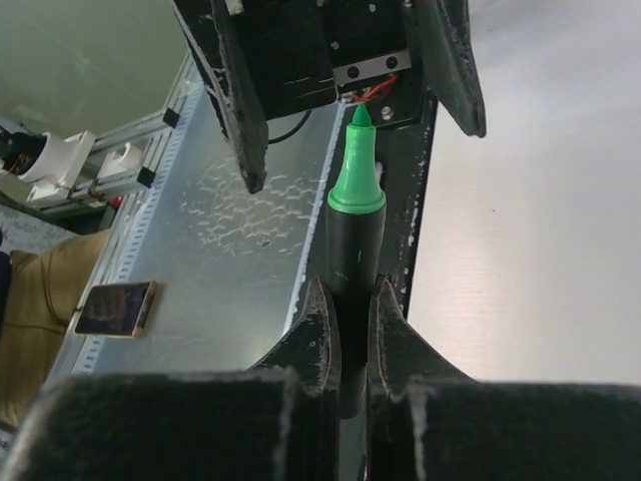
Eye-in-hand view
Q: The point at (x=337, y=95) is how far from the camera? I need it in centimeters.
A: 21.6cm
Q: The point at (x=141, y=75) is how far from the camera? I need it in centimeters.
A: 163.5cm
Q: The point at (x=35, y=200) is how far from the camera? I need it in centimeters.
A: 92.9cm
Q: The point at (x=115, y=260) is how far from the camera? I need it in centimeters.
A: 71.2cm
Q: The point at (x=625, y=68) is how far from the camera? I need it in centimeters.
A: 33.3cm
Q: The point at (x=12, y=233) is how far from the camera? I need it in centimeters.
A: 173.0cm
